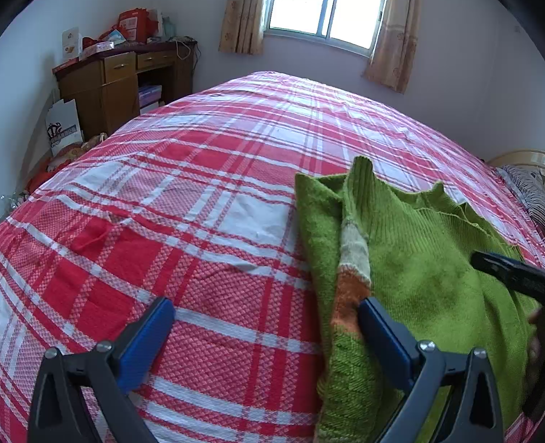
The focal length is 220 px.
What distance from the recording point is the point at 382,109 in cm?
78.9

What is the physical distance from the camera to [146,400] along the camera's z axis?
0.205 feet

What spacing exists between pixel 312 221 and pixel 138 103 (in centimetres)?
156.6

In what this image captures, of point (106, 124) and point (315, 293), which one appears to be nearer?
point (315, 293)

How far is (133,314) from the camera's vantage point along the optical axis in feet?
0.295

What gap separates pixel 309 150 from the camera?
0.263m

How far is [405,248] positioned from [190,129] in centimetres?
27.0

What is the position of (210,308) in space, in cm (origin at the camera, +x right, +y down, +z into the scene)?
(-3.2, 4.4, 10.5)

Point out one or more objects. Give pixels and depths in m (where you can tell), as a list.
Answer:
- sweater (426, 263): 0.143 m
- wooden desk (123, 83): 0.918 m
- curtained window (325, 15)
- bedspread (162, 220): 0.137 m

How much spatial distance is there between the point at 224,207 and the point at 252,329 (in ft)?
0.293

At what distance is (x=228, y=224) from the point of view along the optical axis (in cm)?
14.8

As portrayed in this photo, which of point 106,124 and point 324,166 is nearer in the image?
point 324,166

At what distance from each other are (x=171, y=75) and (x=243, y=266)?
1955 mm

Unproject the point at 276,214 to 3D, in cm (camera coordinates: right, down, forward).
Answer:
(0.3, -0.5, 16.5)

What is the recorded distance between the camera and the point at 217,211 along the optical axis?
0.507 ft

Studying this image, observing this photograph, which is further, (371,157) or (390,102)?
(390,102)

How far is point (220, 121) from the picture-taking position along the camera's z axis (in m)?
0.283

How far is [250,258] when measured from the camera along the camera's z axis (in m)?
0.132
